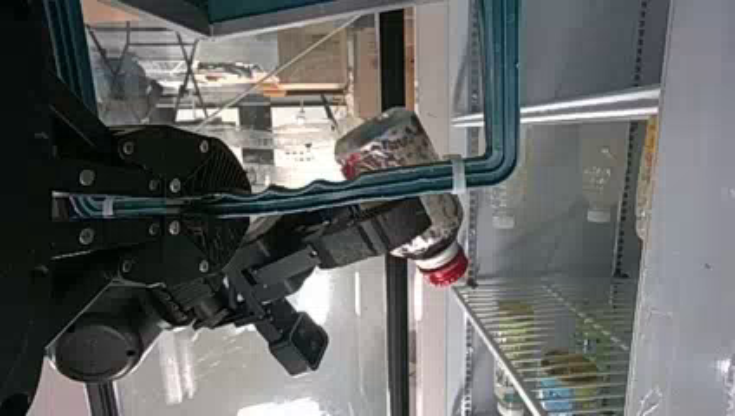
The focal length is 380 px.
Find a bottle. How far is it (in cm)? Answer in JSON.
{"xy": [600, 181], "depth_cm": 54.9}
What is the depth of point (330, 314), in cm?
69.9
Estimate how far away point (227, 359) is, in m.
0.696
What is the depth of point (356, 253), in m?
0.254
